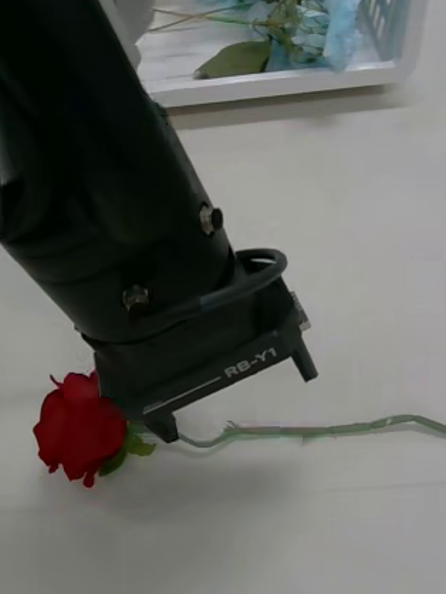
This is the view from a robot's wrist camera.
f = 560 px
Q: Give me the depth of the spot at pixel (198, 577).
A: ~36.0 cm
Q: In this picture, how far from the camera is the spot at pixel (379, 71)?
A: ~62.8 cm
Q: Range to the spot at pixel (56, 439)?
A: ~36.0 cm
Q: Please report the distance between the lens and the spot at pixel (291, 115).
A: ~65.3 cm
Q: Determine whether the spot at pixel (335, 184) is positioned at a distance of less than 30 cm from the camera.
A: no
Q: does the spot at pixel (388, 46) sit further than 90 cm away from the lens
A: no
